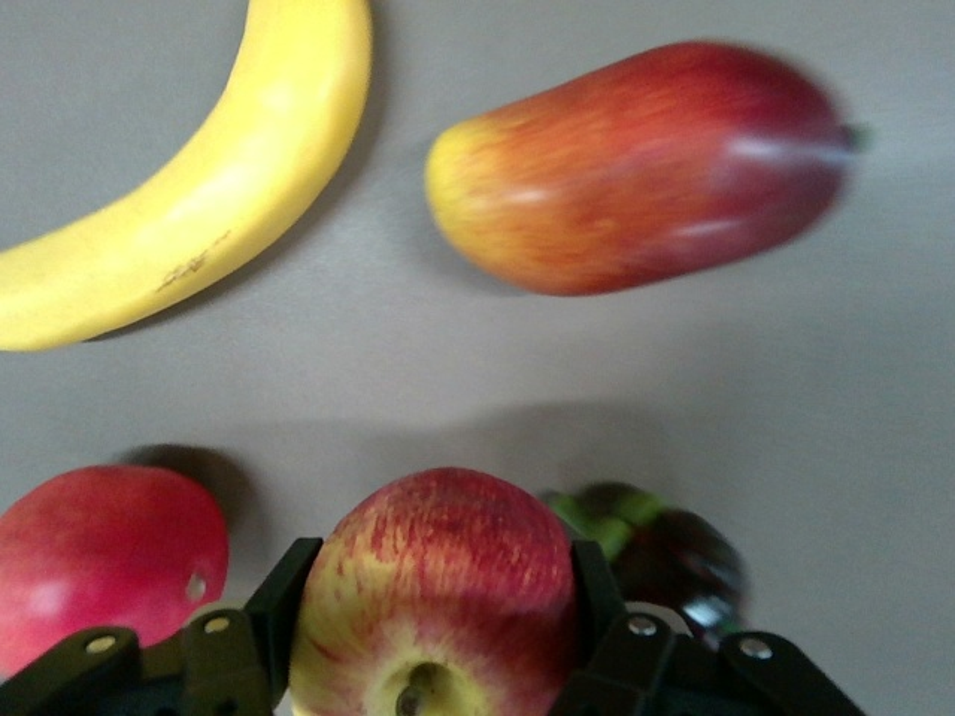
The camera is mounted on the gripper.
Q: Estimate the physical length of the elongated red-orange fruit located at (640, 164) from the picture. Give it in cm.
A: Looks like 11.3 centimetres.
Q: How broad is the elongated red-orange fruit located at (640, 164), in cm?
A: I'd say 6.0 centimetres.
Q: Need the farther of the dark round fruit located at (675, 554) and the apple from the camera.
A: The farther one is the dark round fruit.
